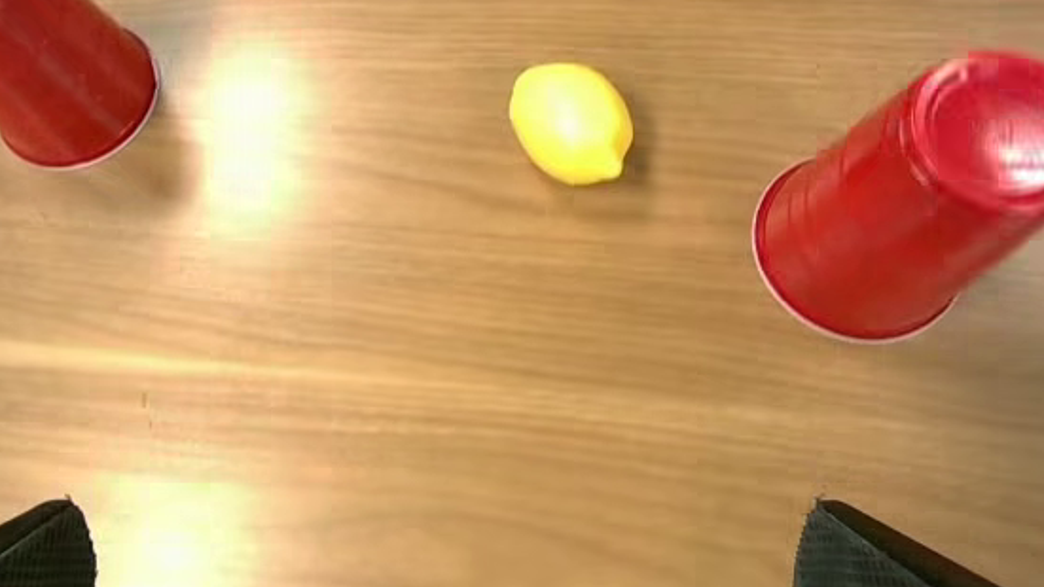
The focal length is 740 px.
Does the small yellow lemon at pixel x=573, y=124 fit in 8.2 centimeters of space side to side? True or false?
true
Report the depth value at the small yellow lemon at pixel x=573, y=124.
around 0.335 meters
